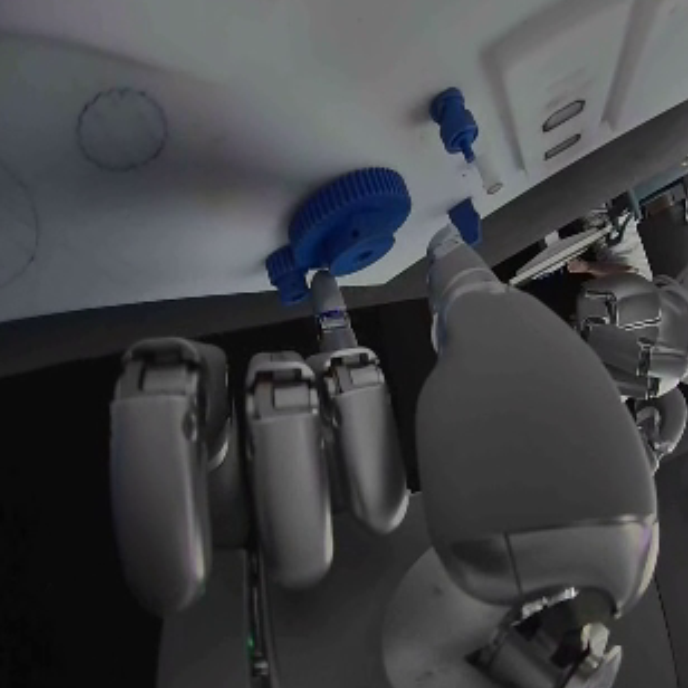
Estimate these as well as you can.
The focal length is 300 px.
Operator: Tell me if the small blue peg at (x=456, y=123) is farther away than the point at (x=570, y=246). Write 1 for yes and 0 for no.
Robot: 0
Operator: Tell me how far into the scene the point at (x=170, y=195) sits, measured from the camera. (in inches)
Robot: 3.4 inches
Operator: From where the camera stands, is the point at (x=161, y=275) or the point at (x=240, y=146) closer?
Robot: the point at (x=240, y=146)
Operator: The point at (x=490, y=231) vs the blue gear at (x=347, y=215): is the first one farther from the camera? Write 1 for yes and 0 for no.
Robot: 1
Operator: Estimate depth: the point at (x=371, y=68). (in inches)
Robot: 2.8 inches
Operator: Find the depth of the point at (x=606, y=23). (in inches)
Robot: 2.0 inches
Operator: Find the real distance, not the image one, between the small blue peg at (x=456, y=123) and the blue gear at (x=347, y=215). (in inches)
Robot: 2.1 inches
